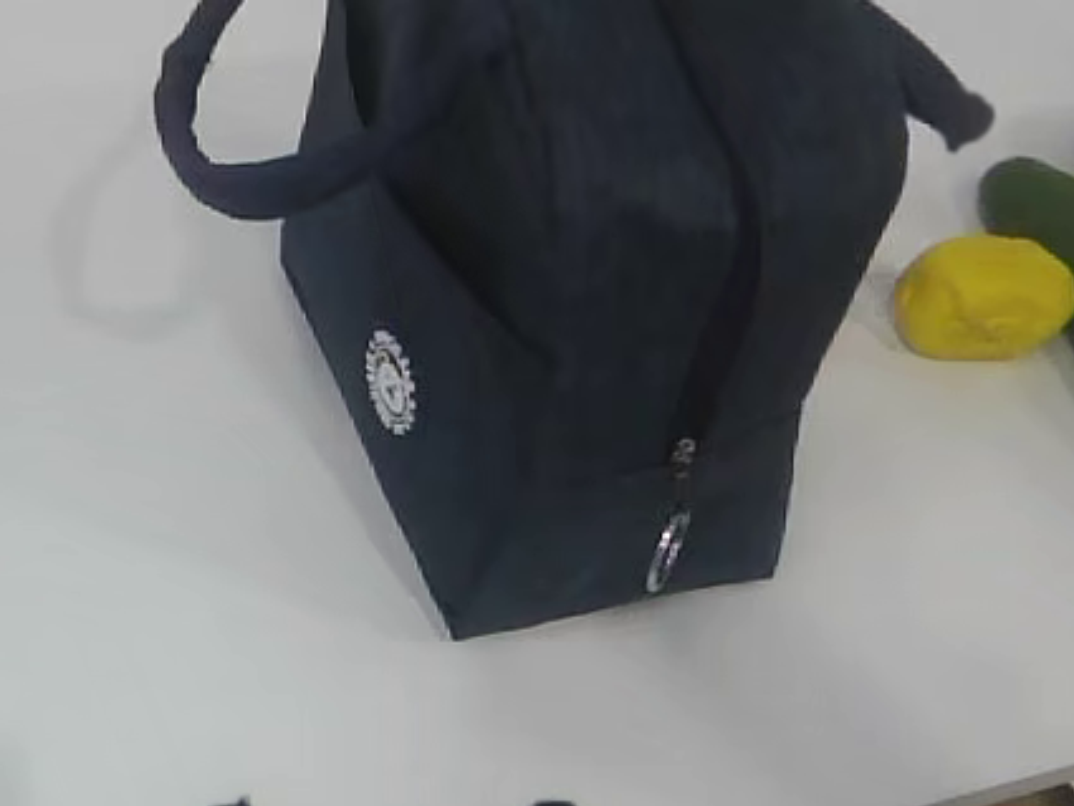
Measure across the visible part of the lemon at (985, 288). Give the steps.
Physical size ≈ 5.0 cm
Edge pixels: (985, 236), (985, 360)
Apparent size = 360 − 236 = 124 px
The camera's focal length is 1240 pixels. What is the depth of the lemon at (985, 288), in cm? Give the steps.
Distance = focal length × physical size ÷ apparent size = 1240 × 5.0 ÷ 124 = 50.0 cm
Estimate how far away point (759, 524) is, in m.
0.43
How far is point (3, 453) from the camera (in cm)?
48.5
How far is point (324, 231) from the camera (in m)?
0.46
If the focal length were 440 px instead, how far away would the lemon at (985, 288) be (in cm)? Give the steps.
Distance = focal length × physical size ÷ apparent size = 440 × 5.0 ÷ 124 = 17.7 cm
